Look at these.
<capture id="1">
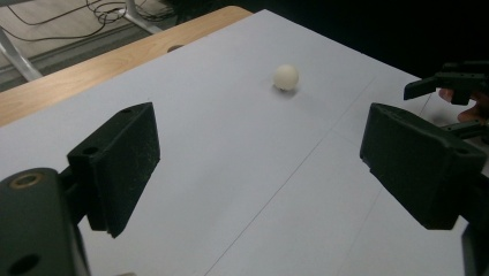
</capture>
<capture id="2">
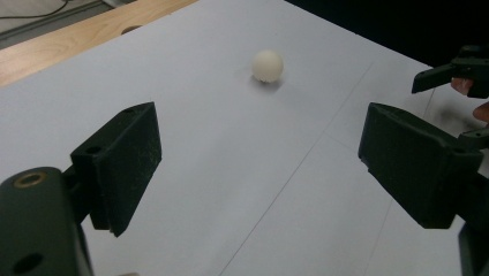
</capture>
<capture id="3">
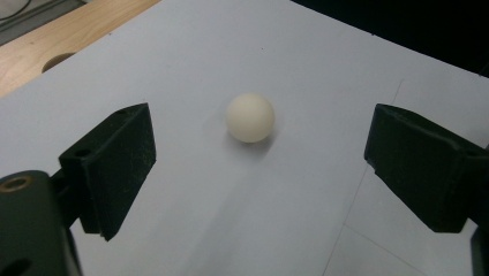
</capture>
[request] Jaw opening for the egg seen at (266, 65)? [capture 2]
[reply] Looks like 1.5 inches.
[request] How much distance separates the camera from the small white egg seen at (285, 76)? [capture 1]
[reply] 14.8 inches from the camera.
